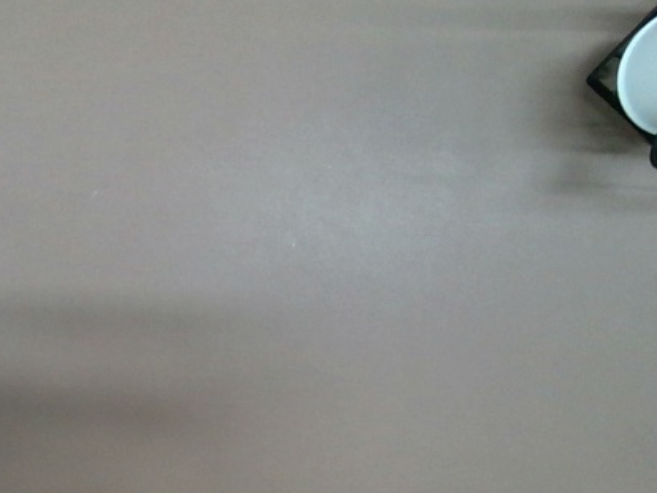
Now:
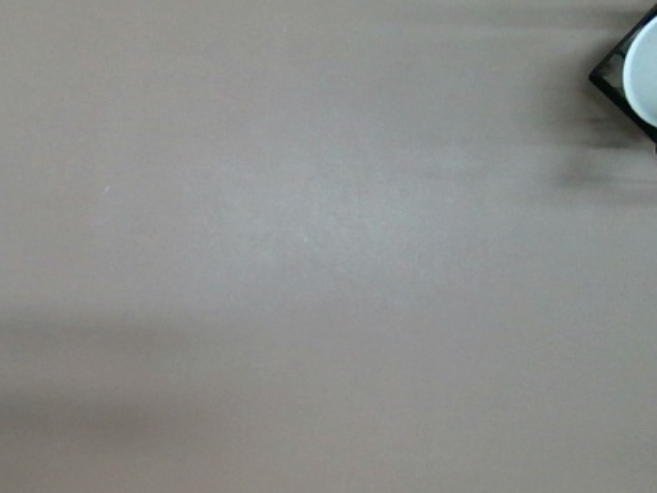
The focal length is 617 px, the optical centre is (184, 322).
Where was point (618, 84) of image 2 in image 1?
[614, 88]
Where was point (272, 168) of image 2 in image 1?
[260, 173]
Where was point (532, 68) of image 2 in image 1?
[527, 71]
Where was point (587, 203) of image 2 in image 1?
[583, 210]
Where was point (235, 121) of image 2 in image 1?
[223, 125]
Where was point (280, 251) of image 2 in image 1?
[267, 256]
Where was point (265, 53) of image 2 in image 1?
[254, 56]
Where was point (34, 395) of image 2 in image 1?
[23, 397]
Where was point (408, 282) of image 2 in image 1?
[397, 289]
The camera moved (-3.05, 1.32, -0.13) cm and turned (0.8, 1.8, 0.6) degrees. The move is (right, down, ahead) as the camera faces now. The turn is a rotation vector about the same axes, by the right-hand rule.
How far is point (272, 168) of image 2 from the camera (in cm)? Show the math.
Match in image 1: (260, 173)
Lens distortion: small
Corrected for the turn = (260, 173) rotated by (-0.8, -1.8, -0.6) degrees = (239, 182)
Shift in x = 239 − 272 = -33 px
Pixels from centre = 239 − 184 = 55 px
Depth = (focal length × move right − pixels from centre × move ahead) ÷ shift = (617 × (-3.05) − 55 × (-0.13)) ÷ (-33) = (-1881.85 − (-7.15)) ÷ (-33) = -1874.7 ÷ (-33) = 56.8 cm
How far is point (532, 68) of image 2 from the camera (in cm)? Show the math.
Match in image 1: (527, 71)
Lens distortion: small
Corrected for the turn = (527, 71) rotated by (-0.8, -1.8, -0.6) degrees = (498, 82)
Shift in x = 498 − 532 = -34 px
Pixels from centre = 498 − 184 = 314 px
Depth = (focal length × move right − pixels from centre × move ahead) ÷ shift = (617 × (-3.05) − 314 × (-0.13)) ÷ (-34) = (-1881.85 − (-40.82)) ÷ (-34) = -1841.03 ÷ (-34) = 54.1 cm
